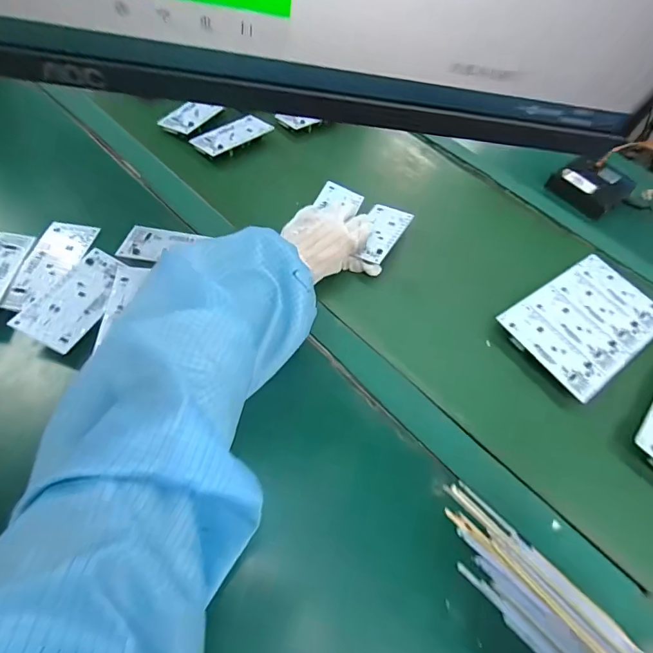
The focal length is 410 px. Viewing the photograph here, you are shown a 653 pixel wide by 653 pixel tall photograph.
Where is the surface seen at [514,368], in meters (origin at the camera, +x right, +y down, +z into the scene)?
(0.212, 0.047, 0.458)

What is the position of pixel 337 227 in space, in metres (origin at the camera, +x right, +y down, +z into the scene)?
(0.012, -0.111, 0.456)

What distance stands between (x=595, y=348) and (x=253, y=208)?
52.6 centimetres

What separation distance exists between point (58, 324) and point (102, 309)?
0.04 metres

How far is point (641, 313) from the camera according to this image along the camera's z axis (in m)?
0.51

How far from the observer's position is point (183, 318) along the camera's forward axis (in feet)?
0.97

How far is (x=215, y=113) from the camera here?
59.7 centimetres

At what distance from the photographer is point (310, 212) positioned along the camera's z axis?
475 millimetres

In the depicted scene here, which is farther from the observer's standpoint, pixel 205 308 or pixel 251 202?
pixel 251 202

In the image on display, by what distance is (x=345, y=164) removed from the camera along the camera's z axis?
0.69 metres

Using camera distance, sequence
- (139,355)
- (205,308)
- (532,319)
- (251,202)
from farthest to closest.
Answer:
1. (251,202)
2. (532,319)
3. (205,308)
4. (139,355)

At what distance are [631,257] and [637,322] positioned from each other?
0.508 feet

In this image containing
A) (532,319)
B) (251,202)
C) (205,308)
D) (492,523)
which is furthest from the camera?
(251,202)

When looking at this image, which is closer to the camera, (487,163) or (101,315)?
(101,315)

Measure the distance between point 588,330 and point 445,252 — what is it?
309 millimetres

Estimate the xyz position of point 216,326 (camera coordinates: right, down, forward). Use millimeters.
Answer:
(-82, 0, 305)

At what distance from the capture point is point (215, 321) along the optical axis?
12.08 inches

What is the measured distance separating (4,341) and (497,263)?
690mm

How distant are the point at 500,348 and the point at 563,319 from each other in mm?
92

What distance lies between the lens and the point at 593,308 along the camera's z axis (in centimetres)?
50.4

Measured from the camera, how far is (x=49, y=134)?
2.776 ft

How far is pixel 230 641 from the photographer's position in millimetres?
356

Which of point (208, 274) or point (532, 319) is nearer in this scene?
point (208, 274)
